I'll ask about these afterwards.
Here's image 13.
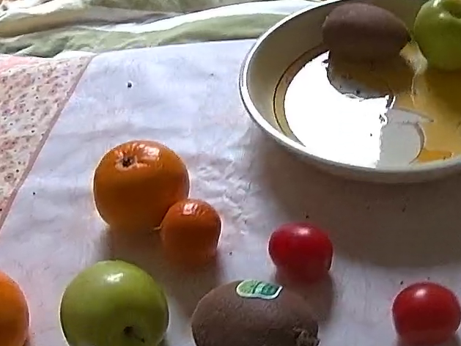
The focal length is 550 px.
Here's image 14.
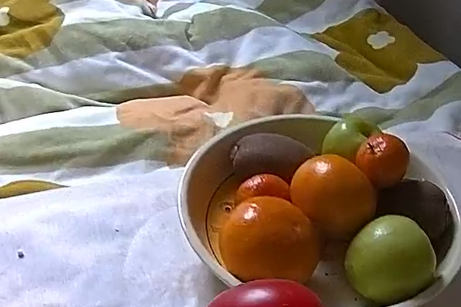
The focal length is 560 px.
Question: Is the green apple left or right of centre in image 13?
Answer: left

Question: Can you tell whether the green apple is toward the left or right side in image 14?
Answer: right

